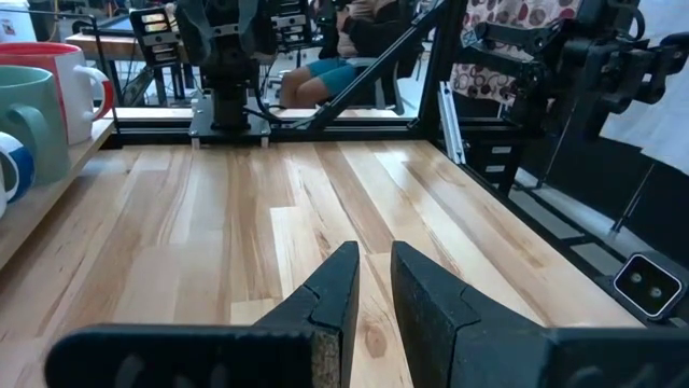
Question: In the eye-in-hand camera, how far vertically is the red mug from the gripper's approach line?
Answer: 2.7 inches up

Question: Project the fingertip-to-red mug vector onto the approach axis: how long is it?
Answer: Approximately 11.7 inches

Question: To get my fingers lined up with the red mug, which way and how far do I move sideways?
Answer: 12.6 inches to the left

